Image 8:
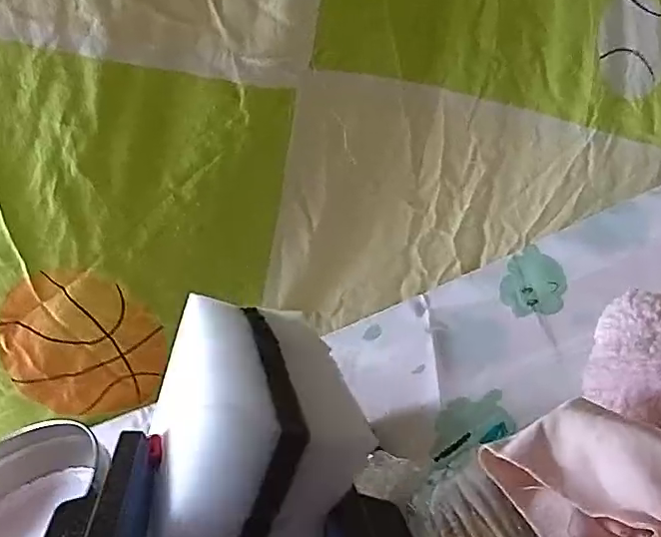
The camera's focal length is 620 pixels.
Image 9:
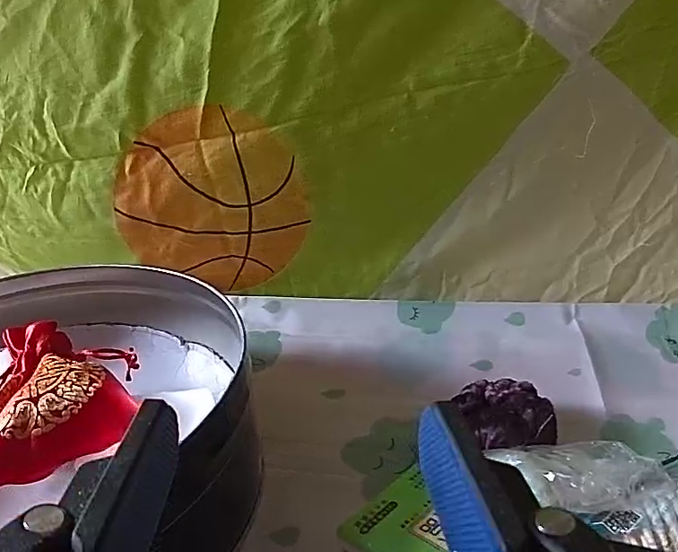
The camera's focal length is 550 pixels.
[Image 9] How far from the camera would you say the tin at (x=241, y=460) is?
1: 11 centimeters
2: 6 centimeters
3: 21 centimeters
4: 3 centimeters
3
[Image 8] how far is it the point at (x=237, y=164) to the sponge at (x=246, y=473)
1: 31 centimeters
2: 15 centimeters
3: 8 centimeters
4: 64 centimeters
1
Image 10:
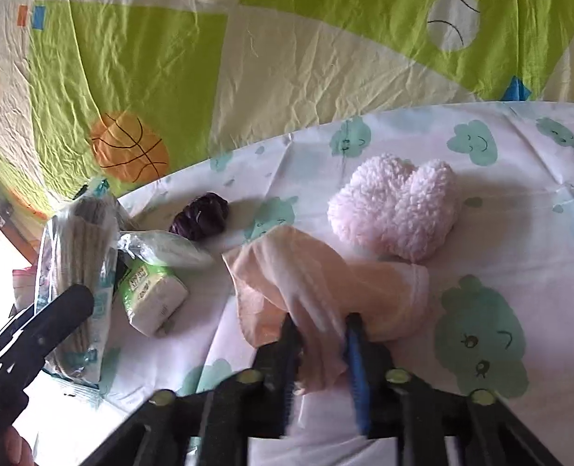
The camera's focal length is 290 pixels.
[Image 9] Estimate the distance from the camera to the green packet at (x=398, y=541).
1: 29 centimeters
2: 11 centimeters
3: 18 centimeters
3
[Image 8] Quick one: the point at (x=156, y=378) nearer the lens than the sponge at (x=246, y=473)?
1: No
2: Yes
1
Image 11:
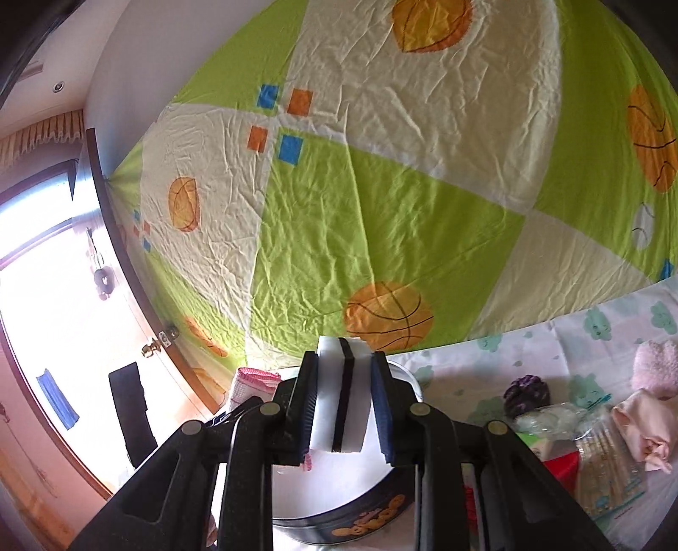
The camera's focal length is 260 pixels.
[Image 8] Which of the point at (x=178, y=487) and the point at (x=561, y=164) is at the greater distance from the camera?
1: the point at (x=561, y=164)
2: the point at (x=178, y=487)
1
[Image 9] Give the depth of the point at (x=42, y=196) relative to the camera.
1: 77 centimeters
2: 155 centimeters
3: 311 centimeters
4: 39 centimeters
4
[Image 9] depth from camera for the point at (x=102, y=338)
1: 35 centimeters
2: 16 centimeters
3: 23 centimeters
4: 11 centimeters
1
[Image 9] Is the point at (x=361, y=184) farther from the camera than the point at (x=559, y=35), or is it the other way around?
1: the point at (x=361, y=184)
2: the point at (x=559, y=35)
1
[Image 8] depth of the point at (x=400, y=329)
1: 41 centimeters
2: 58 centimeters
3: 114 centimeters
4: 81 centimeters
1
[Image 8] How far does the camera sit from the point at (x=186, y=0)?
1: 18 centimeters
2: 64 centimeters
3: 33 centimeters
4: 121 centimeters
3
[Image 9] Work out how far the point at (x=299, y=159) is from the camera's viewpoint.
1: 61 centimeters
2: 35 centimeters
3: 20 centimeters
2
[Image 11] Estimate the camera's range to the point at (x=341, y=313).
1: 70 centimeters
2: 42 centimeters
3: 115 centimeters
2
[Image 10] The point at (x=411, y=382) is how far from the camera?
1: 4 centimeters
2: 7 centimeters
2
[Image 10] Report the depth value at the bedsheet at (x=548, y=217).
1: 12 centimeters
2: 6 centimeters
1
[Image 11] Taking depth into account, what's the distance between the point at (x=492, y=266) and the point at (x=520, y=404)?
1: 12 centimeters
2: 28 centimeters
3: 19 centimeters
3
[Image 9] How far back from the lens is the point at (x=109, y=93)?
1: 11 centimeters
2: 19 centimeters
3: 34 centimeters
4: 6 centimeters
3
